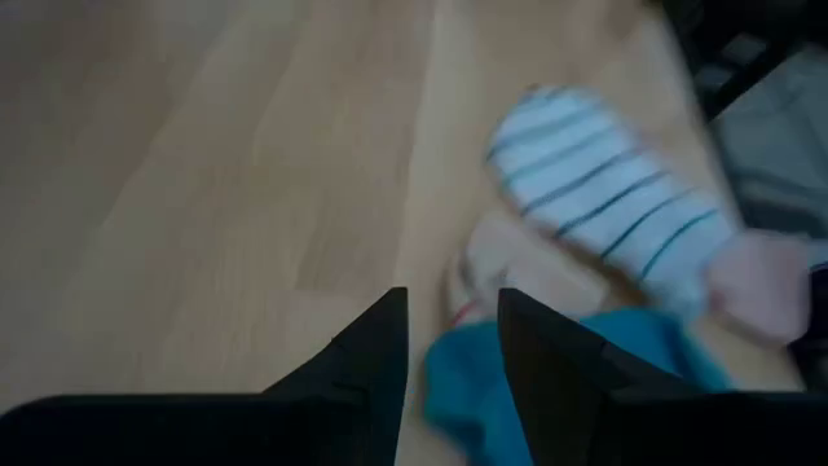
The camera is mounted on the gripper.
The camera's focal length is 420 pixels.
Estimate the distance between the camera and the small white striped garment. A rough figure will do. Reply in plain English.
Answer:
Judging by eye, the small white striped garment is 10 inches from the camera.
Based on this photo, what's the distance between the cloth at (470, 407) and the small white striped garment at (590, 188)? A rough figure will do. Reply in plain English.
Answer:
The actual distance between the cloth at (470, 407) and the small white striped garment at (590, 188) is close to 6 inches.
How long is the small white striped garment please? A rough figure will do. Reply in plain English.
Answer:
The maximum extent of the small white striped garment is roughly 6 inches.
Distance of the cloth at (470, 407) from the lens? A rough figure will do. Reply in plain English.
Answer:
The camera depth at the cloth at (470, 407) is 6 inches.
